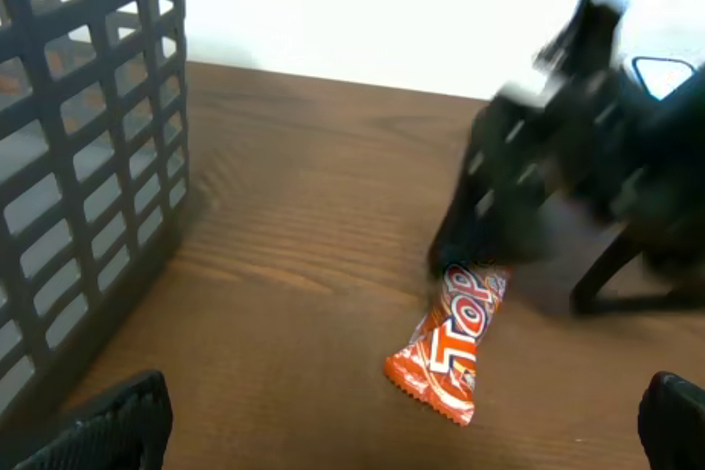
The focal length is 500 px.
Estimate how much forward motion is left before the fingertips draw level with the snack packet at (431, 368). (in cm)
Approx. 13.6cm.

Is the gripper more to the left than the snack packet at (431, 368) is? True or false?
True

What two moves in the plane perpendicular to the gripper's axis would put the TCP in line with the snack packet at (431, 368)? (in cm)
Right 1.6cm and down 11.6cm.

